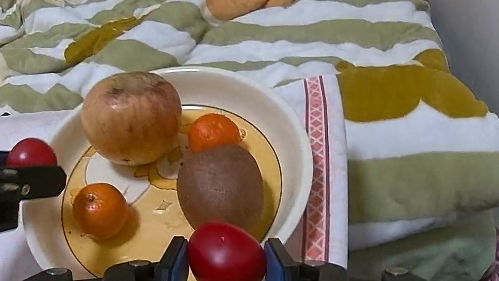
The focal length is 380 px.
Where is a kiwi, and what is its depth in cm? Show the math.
Position in the image: (219, 184)
Endpoints: (177, 188), (263, 188)
Span in the image = 263 − 177 = 86 px
Actual span ≈ 5.4 cm
Depth = focal length × actual span / span in the image = 380 × 5.4 / 86 = 23.9 cm
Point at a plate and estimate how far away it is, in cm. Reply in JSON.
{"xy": [273, 132], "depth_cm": 27.6}
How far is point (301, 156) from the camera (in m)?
0.24
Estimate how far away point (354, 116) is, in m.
0.44
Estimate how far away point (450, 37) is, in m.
0.87
